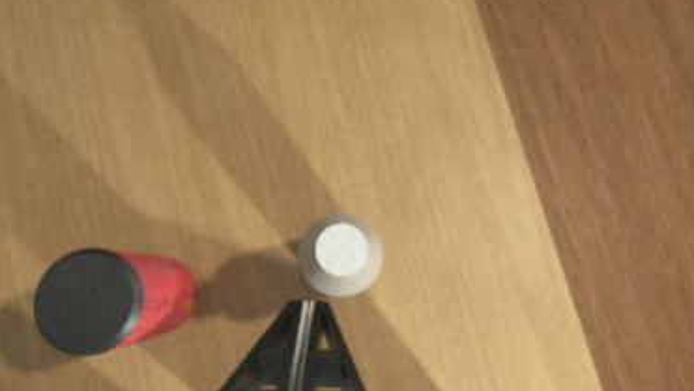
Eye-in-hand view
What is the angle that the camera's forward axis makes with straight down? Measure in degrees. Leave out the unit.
11
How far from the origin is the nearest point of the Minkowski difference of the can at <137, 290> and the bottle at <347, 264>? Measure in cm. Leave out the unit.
9.7
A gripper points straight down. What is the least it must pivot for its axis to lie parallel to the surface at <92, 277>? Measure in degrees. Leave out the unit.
90
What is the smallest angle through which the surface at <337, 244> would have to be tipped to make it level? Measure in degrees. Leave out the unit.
0
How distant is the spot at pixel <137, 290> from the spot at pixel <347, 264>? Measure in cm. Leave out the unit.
13.3
